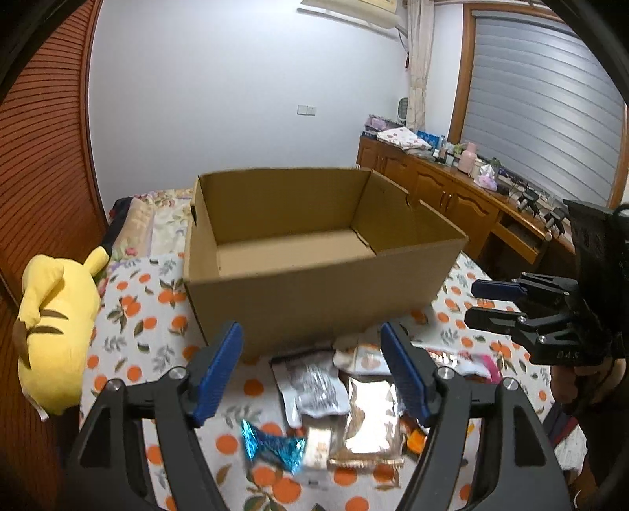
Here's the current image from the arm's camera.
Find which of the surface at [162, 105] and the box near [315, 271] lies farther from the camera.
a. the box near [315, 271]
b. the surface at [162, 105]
b
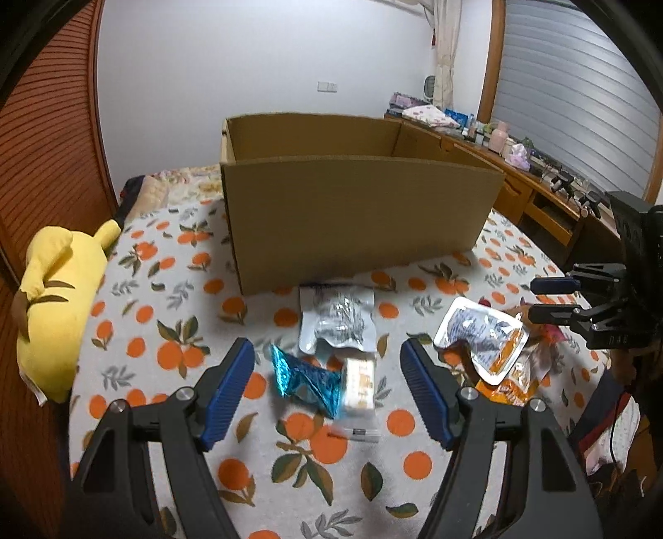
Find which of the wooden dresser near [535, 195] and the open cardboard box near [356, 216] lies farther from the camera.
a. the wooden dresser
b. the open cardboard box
a
